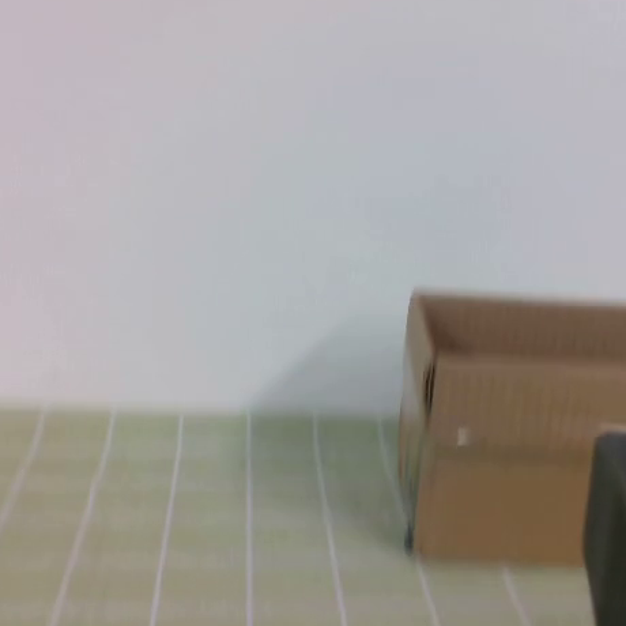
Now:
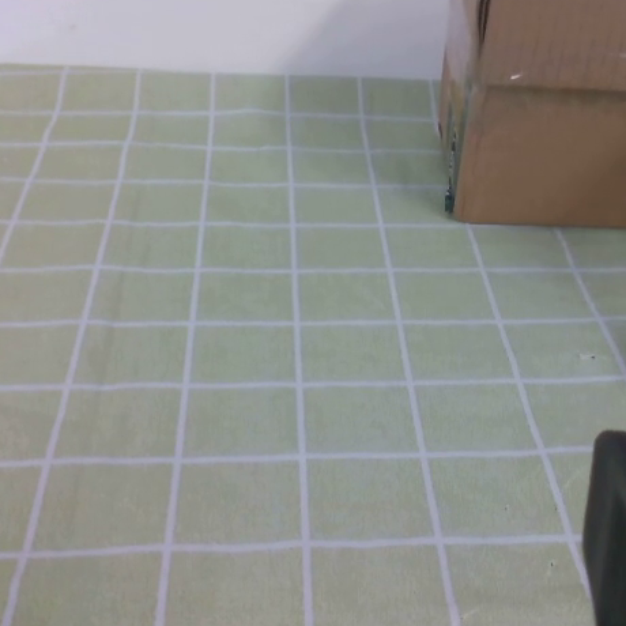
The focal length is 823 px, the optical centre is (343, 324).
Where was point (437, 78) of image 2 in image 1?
[386, 415]
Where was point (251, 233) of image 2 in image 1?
[209, 573]
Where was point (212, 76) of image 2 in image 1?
[181, 417]
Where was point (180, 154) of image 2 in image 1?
[145, 492]
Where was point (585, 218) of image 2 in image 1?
[526, 556]
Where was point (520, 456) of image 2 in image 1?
out of view
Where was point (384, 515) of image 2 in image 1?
out of view
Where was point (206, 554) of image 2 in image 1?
out of view
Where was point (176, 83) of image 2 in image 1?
[147, 422]
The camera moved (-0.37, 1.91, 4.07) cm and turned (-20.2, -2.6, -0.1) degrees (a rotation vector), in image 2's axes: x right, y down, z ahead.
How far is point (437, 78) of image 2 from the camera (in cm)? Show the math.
In image 1: (386, 415)
Lens distortion: small
Corrected for the turn = (386, 415) rotated by (20.2, 2.6, 0.1) degrees = (426, 120)
Disparity in y = 120 - 78 = 42 px
Pixels from centre = 120 - 324 = -204 px
Depth = (focal length * move down - pixels from centre * move ahead) / disparity = (823 * 1.91 - (-204) * 4.07) / 42 = (1571.93 - (-830.28)) / 42 = 2402.21 / 42 = 57.2 cm
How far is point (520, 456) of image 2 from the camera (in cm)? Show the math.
In image 1: out of view, so can't triangulate
Depth by eye ~ 33.8 cm
